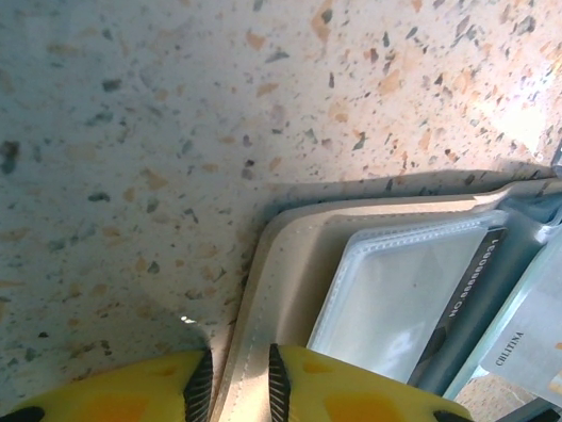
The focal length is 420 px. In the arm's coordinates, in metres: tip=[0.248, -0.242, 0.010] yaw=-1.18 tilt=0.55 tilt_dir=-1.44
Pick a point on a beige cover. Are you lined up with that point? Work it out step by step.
Beige cover: at (299, 250)
Spot straight below the gripper: (237, 364)
Error right in the picture ≈ 0.012 m
Error up in the picture ≈ 0.030 m
Picture right, in the arm's axes = (cos(yaw), sin(yaw)) = (cos(-1.18), sin(-1.18)) = (0.381, -0.925)
Picture up, in the arm's axes = (-sin(yaw), cos(yaw)) = (0.925, 0.381)
Move = error right × picture right + error up × picture up = 0.012 × (0.381, -0.925) + 0.030 × (0.925, 0.381) = (0.032, 0.000) m
New position = tip + move = (0.248, -0.242) + (0.032, 0.000) = (0.280, -0.242) m
Length of the move = √(0.032² + 0.000²) = 0.032 m
Lined up (within 0.02 m)? 0.032 ≥ 0.02, so no
